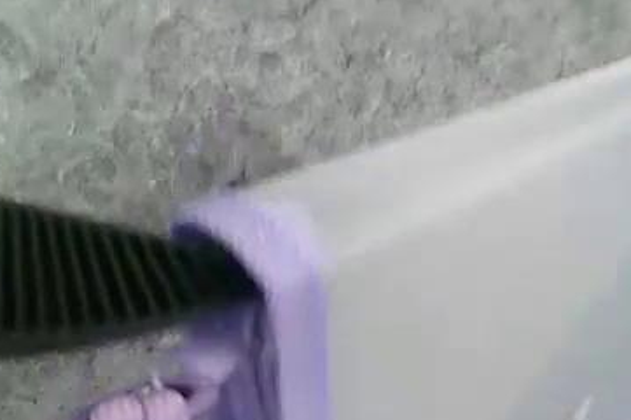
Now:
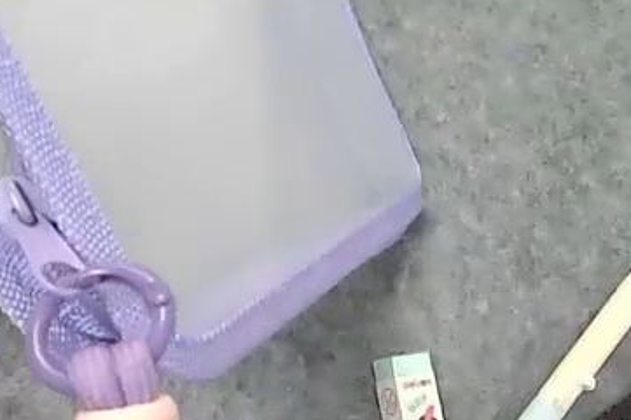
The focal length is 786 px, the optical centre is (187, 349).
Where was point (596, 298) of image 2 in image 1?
out of view
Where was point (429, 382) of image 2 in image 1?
out of view
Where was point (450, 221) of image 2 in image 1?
out of view
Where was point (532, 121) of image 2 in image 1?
out of view
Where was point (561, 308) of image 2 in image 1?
out of view
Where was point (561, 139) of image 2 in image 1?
out of view
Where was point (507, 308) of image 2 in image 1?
out of view
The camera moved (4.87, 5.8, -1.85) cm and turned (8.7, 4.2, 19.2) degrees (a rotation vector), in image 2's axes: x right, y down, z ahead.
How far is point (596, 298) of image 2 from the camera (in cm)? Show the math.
Same point in image 1: out of view, so can't triangulate
Estimated depth ≈ 31.6 cm
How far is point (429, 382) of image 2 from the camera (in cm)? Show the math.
Same point in image 1: out of view, so can't triangulate
Estimated depth ≈ 28.8 cm
